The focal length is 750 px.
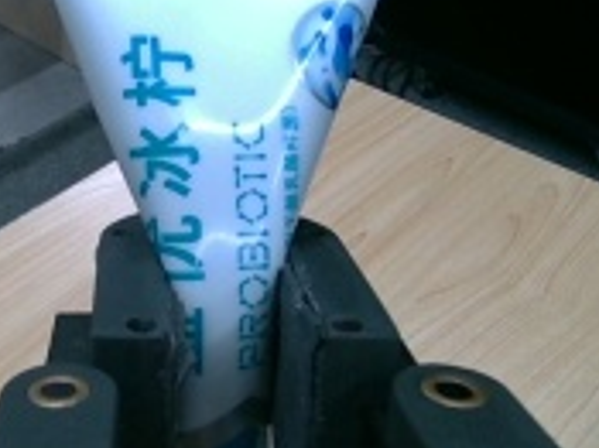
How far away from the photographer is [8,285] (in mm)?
447

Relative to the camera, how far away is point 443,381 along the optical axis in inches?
2.93

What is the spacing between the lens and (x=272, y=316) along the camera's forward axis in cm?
9.1

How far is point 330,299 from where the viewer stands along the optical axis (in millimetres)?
83

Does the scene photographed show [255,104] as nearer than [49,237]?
Yes

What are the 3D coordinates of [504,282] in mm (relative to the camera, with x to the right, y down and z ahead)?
(115, 34, 462)

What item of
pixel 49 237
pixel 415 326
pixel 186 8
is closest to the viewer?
pixel 186 8

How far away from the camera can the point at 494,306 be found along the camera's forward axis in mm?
448

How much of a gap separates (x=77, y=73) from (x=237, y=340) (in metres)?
1.796

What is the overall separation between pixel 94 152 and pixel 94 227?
1.107 meters

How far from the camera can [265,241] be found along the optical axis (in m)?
0.086

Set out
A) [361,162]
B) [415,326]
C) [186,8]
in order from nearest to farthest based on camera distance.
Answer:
[186,8], [415,326], [361,162]

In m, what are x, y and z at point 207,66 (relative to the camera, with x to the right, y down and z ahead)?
(-0.010, -0.016, 0.077)

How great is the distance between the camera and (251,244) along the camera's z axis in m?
0.086

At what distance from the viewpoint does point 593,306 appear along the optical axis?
0.450 meters

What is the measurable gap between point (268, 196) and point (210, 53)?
0.68 inches

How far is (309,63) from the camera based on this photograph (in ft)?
0.262

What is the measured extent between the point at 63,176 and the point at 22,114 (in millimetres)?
264

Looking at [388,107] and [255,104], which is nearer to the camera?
[255,104]

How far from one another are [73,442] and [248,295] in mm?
33

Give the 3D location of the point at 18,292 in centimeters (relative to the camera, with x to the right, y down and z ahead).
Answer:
(-17.6, 4.3, 44.4)

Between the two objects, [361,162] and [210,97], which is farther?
[361,162]

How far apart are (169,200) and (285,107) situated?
0.016 m
